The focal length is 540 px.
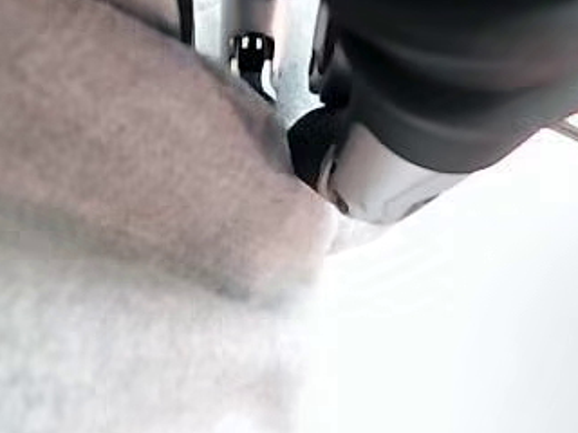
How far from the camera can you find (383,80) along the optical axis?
69 millimetres

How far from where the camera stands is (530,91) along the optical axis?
65 millimetres

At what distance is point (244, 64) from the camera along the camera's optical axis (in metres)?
0.12

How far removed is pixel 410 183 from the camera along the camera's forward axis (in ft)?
0.29

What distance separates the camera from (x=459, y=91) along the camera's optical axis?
2.59 inches

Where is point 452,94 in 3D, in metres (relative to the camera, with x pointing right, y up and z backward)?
(0.019, 0.015, -0.066)

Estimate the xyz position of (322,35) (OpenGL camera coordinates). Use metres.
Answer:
(0.006, 0.032, -0.097)

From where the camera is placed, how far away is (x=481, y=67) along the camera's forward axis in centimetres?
6.1

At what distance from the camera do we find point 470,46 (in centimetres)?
5.9

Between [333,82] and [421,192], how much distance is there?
0.02 metres

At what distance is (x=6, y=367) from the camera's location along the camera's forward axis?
10.5 centimetres

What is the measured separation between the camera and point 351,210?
0.09m

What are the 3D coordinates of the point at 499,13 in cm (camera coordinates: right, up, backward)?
(2.1, 2.1, -5.7)
